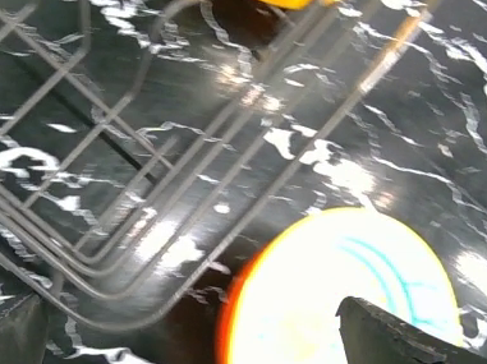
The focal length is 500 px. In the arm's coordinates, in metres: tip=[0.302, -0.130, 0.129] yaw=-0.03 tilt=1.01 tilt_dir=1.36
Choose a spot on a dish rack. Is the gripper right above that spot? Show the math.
Dish rack: pixel (104, 272)
Going straight down, the gripper lands at: (136, 307)
Error right in the image ≈ -0.018 m
Error up in the image ≈ 0.017 m
Image right, in the arm's axes = (cos(yaw), sin(yaw)) = (cos(-0.03), sin(-0.03)) = (1.000, -0.030)
Image up, in the arm's axes = (-sin(yaw), cos(yaw)) = (0.030, 1.000)
Move = error right · image right + error up · image up = -0.018 · (1.000, -0.030) + 0.017 · (0.030, 1.000) = (-0.017, 0.018) m
New position = tip + move = (0.302, -0.130) + (-0.017, 0.018) = (0.285, -0.112) m
Distance to move = √((-0.017)² + 0.018²) = 0.025 m
Lined up (within 0.02 m)? 0.025 ≥ 0.02, so no
